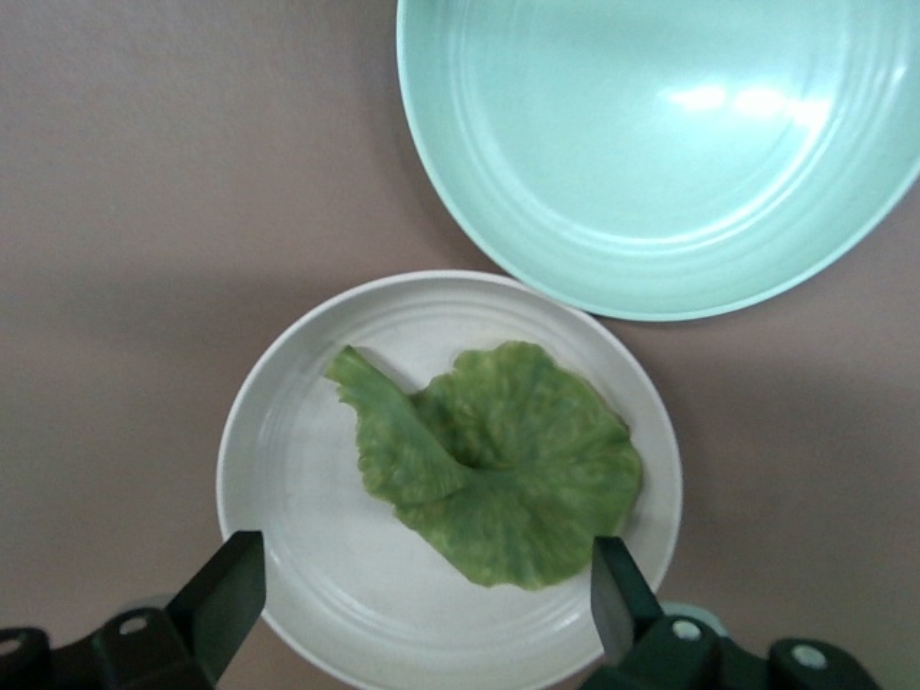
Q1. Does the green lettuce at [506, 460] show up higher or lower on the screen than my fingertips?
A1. In the image, the green lettuce at [506, 460] appears higher than the fingertips.

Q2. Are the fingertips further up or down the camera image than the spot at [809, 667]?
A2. The fingertips are further up in the camera image.

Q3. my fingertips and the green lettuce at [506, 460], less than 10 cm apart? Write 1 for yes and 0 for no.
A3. 1

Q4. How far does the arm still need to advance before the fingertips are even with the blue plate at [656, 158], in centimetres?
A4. The blue plate at [656, 158] is 6.1 cm ahead.

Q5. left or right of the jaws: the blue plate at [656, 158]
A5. That's right.

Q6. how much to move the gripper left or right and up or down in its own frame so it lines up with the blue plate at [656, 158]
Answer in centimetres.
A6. The gripper should go 8.4 cm to the right and 13.1 cm up.

